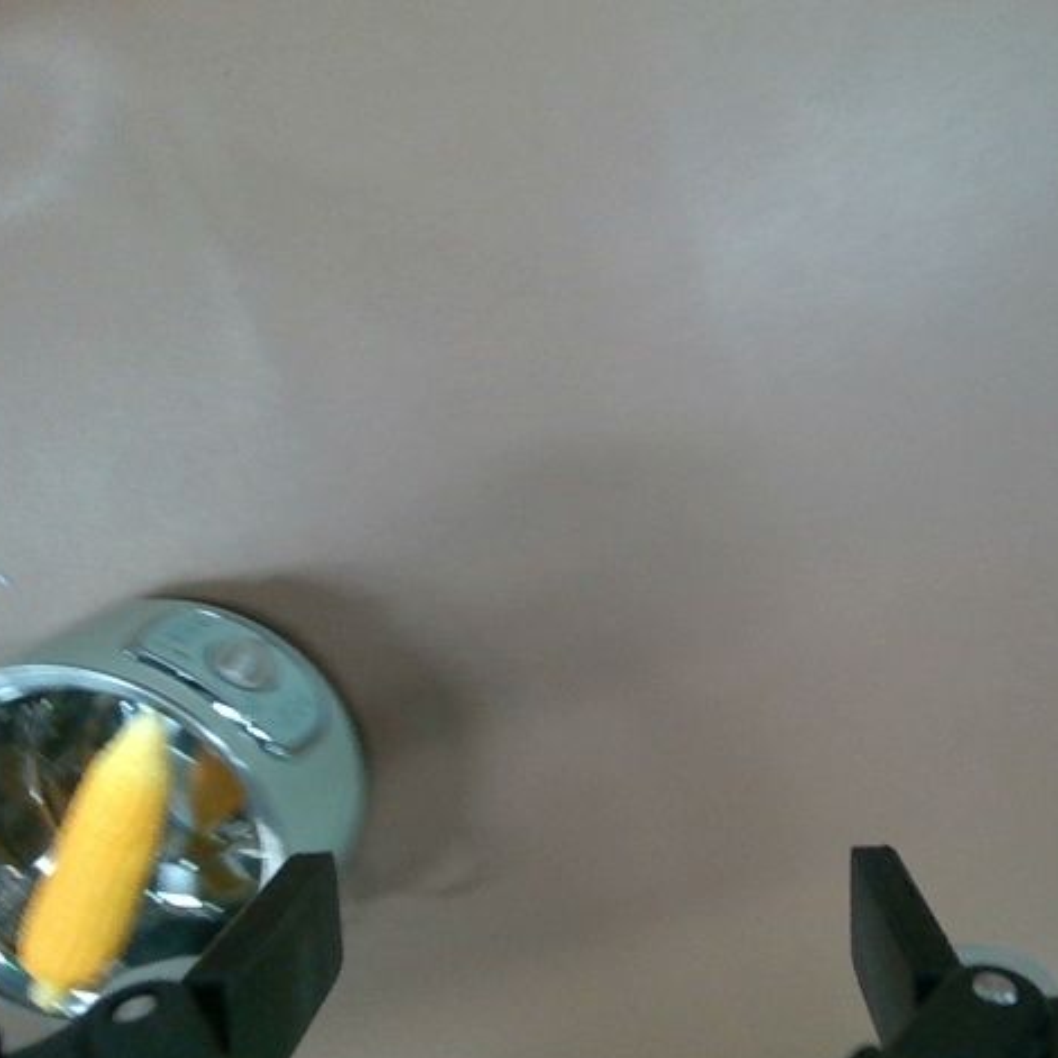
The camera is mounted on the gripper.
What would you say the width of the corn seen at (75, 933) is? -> 0.052 meters
